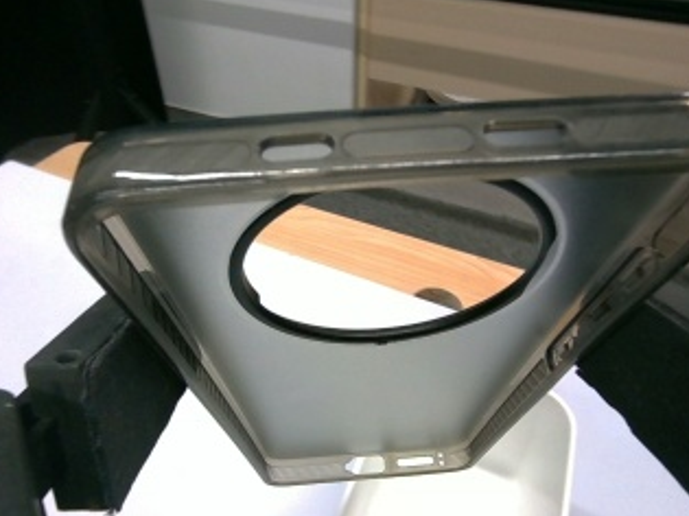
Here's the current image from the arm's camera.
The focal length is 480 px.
Judging by eye, the translucent grey phone case at (405, 311) is 41.7 centimetres from the camera.
Comparing how far the spot at (215, 55) and the spot at (337, 486) are from the camera, the nearer is the spot at (337, 486).
The range from the camera to the spot at (475, 287) is 45.0 centimetres.
The distance from the camera to the spot at (71, 42) is 126.7 centimetres.
The distance between the lens and the spot at (278, 366) is 8.8 centimetres.
The direct distance between the translucent grey phone case at (405, 311) and the spot at (475, 287) works out to 8.0 centimetres.
